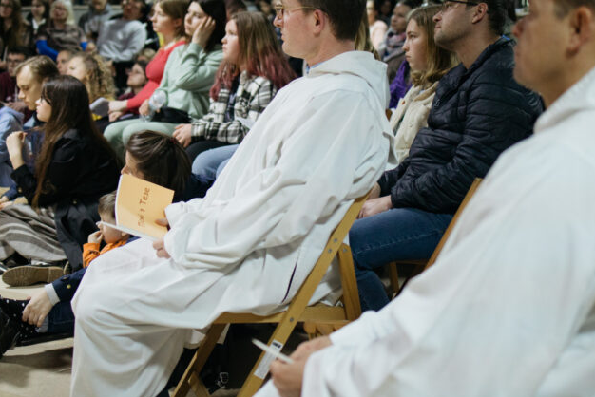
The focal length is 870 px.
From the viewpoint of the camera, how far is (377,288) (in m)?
2.75

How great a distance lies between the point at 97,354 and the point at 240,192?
1.95ft

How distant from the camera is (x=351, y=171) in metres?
2.37

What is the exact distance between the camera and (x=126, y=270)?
253 cm

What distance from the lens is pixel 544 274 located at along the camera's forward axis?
124 cm

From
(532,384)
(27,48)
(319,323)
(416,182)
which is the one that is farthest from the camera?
(27,48)

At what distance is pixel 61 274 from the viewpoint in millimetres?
4154

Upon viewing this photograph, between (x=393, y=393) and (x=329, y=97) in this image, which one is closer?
(x=393, y=393)

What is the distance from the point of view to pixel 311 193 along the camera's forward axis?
7.58ft

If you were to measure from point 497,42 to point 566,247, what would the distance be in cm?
189

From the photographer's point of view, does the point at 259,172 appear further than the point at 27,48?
No

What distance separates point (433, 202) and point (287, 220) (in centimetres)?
81

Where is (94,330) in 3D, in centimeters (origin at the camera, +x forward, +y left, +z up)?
(238, 55, -36)

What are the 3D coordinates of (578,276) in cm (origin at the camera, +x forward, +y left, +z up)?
(123, -39, -11)

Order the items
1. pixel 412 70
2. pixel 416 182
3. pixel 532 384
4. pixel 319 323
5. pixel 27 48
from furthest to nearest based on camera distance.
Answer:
pixel 27 48 → pixel 412 70 → pixel 416 182 → pixel 319 323 → pixel 532 384

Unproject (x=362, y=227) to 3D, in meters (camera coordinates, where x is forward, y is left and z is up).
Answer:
(2.93, -0.22, -0.10)

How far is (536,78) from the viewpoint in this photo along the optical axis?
140 cm

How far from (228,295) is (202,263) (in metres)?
0.12

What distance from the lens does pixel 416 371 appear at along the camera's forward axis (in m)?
1.31

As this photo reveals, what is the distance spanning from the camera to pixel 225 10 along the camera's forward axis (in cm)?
513

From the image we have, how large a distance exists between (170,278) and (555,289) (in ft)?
4.40

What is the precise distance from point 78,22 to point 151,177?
7.45m

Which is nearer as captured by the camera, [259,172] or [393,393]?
[393,393]
